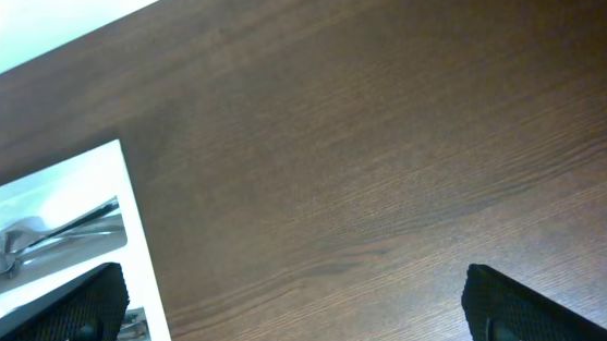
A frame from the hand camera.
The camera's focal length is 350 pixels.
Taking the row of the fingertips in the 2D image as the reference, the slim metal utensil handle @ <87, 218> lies above it.
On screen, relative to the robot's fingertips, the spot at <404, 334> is lower.
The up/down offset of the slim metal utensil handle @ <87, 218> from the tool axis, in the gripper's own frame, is 174 mm down.
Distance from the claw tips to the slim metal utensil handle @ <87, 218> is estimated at 403 mm.
